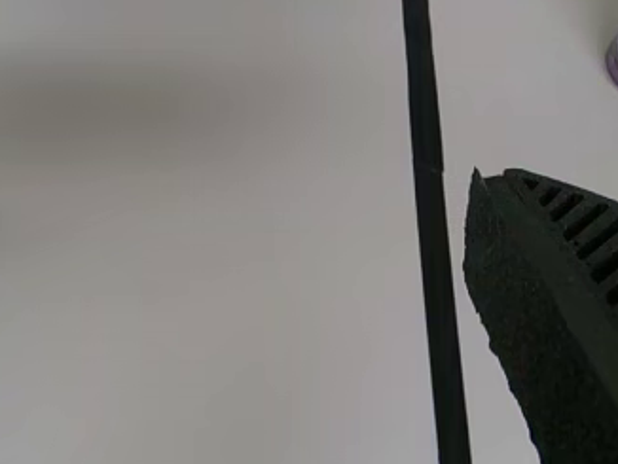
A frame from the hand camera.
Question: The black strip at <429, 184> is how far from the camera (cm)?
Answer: Looks like 47.2 cm.

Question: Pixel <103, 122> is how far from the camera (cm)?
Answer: Looks like 47.1 cm.

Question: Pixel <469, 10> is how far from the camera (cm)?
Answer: Looks like 51.8 cm.

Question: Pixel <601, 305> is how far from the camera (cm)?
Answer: Looks like 8.6 cm.

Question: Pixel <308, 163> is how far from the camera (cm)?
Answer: Looks like 47.2 cm.

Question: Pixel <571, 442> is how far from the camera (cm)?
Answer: Looks like 8.4 cm.

